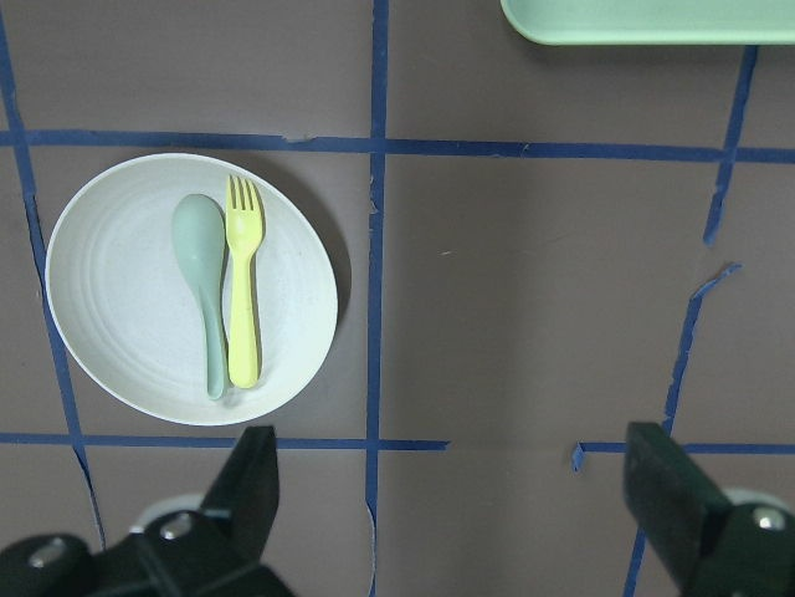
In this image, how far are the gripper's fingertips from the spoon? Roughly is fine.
296 millimetres
